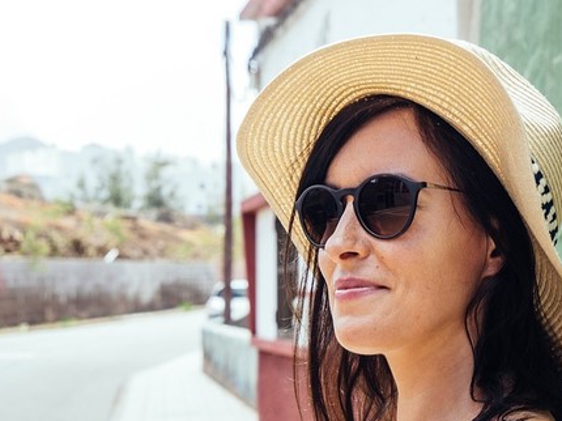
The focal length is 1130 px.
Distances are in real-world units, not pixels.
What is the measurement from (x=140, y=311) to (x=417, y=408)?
46725mm

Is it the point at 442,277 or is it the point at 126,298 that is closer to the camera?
the point at 442,277

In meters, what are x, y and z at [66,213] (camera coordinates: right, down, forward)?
(-11.65, 0.16, 60.50)

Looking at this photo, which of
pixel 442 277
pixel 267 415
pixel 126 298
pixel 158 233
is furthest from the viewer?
pixel 158 233

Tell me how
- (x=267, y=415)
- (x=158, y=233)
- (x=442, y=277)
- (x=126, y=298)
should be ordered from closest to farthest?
(x=442, y=277)
(x=267, y=415)
(x=126, y=298)
(x=158, y=233)

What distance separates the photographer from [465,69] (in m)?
1.45

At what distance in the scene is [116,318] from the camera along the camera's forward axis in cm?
4441

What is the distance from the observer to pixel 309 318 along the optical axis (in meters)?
1.93

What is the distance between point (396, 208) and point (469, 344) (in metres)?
0.20

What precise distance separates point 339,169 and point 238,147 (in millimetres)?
419

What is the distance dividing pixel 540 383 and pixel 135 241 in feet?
204

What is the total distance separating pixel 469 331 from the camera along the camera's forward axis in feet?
4.74

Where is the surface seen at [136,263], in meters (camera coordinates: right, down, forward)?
(-6.04, 2.21, 46.84)

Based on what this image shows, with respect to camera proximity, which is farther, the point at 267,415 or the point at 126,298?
the point at 126,298

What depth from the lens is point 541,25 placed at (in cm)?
398

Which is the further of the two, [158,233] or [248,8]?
[158,233]

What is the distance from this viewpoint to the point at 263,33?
10646 millimetres

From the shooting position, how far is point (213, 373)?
18158 millimetres

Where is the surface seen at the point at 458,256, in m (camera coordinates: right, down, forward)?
(0.22, 0.06, 1.42)

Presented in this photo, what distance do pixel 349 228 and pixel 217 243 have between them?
7138cm

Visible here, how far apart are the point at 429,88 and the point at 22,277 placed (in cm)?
3743

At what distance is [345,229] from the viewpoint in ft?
4.85

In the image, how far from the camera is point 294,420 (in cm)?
841
